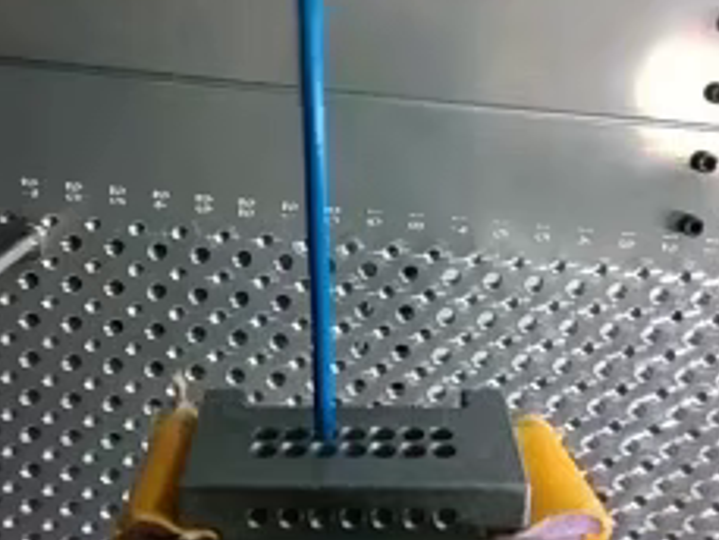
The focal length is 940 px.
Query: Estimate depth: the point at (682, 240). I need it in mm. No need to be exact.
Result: Roughly 450 millimetres from the viewpoint.
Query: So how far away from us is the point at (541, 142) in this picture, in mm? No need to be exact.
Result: I'd estimate 436 millimetres.
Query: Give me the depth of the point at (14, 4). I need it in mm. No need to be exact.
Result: 413 millimetres.
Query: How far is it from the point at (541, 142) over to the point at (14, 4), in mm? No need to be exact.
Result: Around 240 millimetres.
